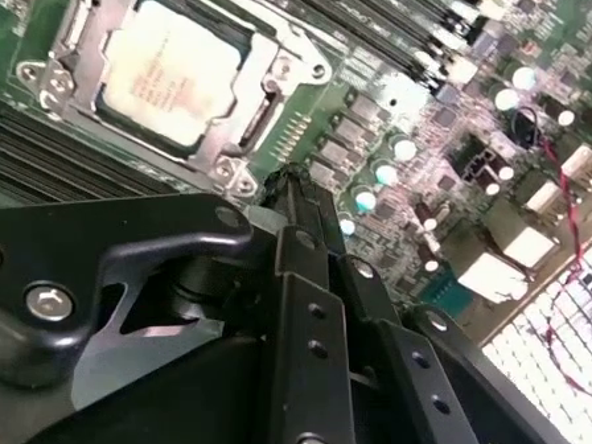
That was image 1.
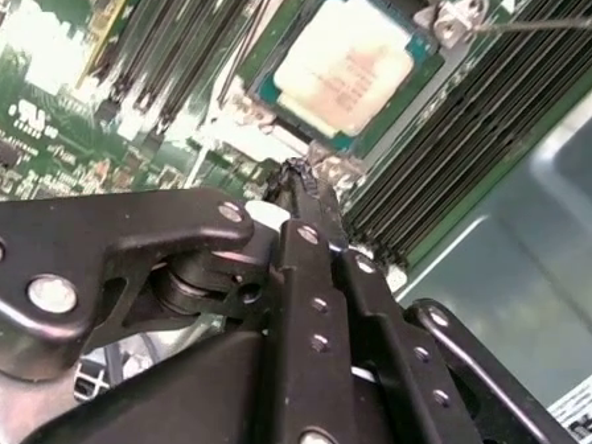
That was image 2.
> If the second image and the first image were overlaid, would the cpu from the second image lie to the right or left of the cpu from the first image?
right
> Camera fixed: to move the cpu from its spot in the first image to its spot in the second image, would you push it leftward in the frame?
no
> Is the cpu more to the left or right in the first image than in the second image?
left
